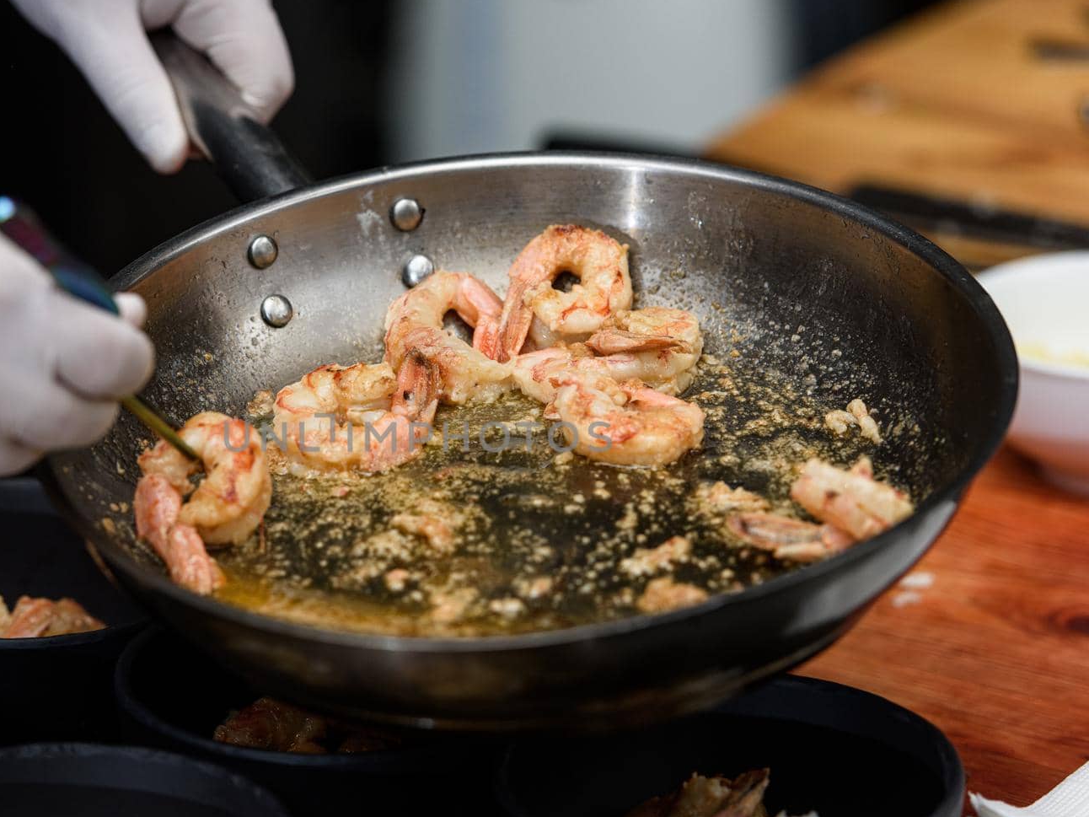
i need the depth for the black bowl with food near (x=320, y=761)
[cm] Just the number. 57.5
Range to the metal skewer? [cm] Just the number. 55.8
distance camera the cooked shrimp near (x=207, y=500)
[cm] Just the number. 60.8
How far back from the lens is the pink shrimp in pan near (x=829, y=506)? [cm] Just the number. 59.5
